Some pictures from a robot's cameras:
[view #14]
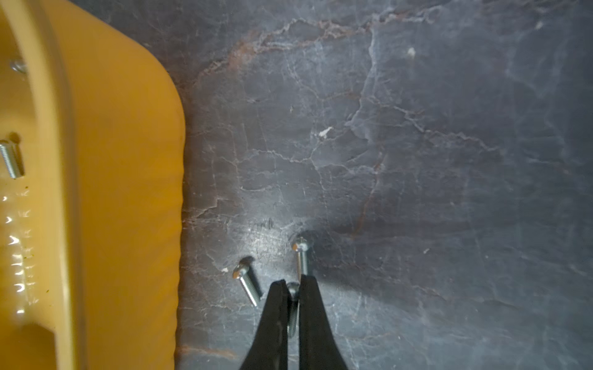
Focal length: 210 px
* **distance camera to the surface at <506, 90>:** 85 mm
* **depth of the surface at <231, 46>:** 103 mm
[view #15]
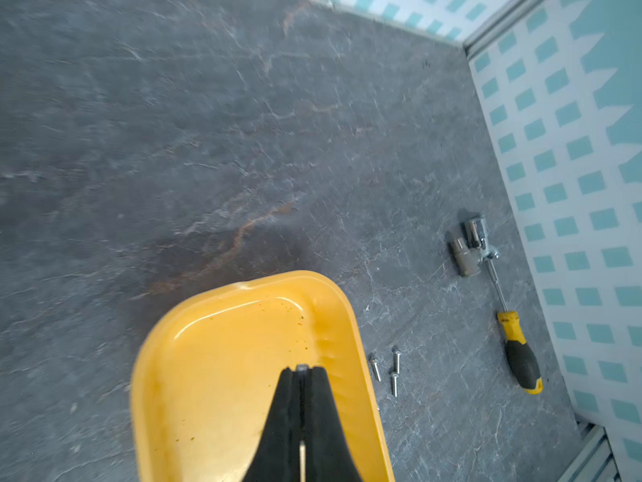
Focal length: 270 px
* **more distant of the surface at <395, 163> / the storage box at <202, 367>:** the surface at <395, 163>
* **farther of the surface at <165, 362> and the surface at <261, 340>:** the surface at <261, 340>
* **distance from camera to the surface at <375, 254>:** 346 mm
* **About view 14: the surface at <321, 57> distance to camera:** 96 mm
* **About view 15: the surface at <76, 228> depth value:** 197 mm
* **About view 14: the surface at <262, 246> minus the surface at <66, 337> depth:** 53 mm
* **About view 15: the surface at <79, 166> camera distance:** 205 mm
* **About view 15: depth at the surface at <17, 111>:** 190 mm
